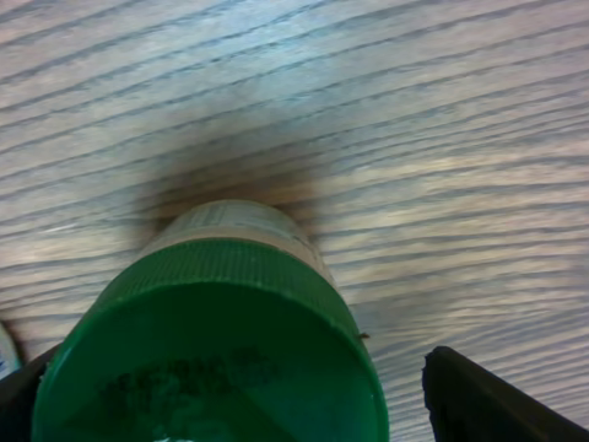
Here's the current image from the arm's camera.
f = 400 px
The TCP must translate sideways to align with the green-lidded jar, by 0.8 cm to the left.
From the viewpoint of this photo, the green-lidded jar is 6.3 cm away.
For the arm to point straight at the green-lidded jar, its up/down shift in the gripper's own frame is 2.6 cm up.
